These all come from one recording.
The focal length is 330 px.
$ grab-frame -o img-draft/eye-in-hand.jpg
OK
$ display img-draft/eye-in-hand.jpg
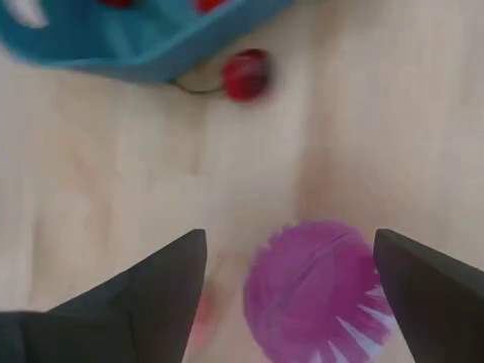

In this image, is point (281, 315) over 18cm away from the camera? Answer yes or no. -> no
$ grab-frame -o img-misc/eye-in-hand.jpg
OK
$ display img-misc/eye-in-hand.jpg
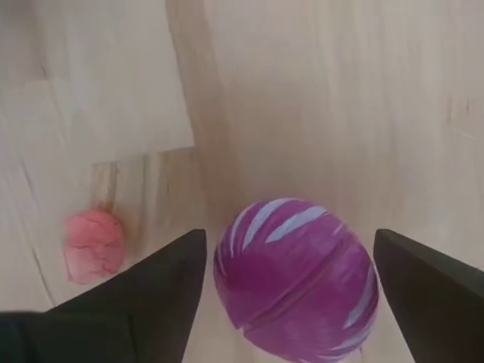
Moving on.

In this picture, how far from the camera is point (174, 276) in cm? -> around 7.7cm
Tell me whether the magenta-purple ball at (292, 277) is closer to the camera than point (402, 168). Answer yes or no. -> yes
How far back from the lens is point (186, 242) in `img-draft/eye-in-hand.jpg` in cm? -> around 9.4cm
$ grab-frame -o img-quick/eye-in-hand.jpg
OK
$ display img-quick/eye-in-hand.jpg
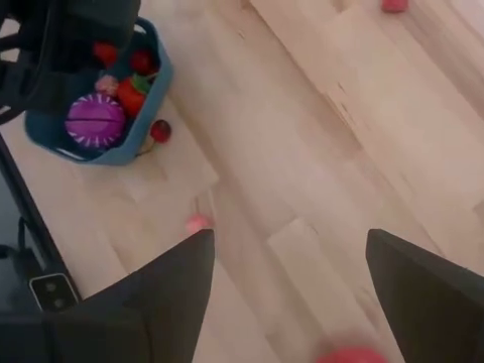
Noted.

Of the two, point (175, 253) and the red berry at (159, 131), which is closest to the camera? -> point (175, 253)
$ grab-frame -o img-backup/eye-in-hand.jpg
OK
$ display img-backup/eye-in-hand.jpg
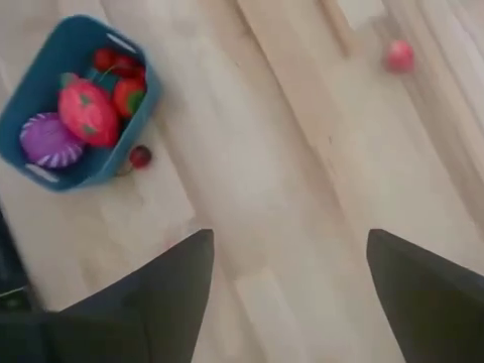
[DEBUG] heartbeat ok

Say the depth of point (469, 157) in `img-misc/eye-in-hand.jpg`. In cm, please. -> around 12.2cm
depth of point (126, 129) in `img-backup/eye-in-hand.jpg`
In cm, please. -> around 32.0cm
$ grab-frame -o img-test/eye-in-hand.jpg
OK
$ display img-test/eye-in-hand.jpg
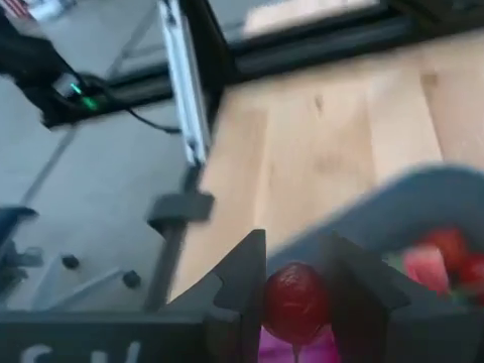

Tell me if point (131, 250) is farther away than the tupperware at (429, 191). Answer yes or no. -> yes
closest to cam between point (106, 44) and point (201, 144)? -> point (201, 144)
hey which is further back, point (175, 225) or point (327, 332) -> point (175, 225)
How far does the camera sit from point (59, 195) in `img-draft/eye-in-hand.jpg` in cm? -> around 17.9cm
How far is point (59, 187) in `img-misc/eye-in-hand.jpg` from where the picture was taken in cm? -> around 13.6cm
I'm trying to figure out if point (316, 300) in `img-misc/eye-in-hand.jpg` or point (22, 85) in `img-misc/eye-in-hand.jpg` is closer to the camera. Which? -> point (316, 300) in `img-misc/eye-in-hand.jpg`
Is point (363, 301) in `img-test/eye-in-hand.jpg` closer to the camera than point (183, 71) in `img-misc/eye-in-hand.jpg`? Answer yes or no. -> yes
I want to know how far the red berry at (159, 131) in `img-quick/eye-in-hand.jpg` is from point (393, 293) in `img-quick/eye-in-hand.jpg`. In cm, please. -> around 30.8cm
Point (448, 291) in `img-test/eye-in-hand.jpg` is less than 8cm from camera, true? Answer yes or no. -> no
